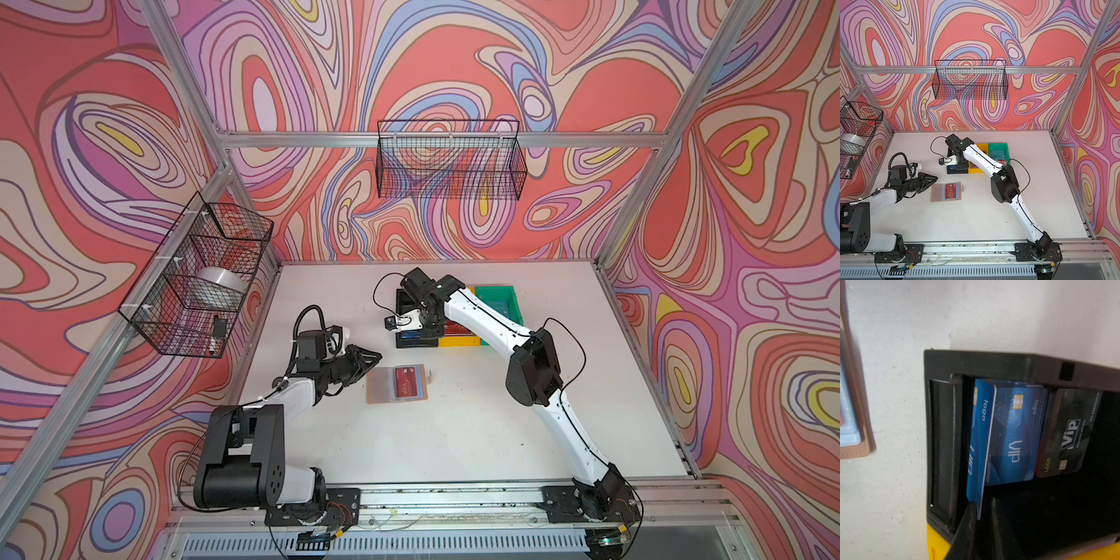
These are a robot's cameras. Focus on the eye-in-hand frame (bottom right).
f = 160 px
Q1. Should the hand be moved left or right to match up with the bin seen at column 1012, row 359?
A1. Right

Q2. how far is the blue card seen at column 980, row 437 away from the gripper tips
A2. 0.040 m

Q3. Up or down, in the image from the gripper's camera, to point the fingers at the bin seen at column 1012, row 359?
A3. Up

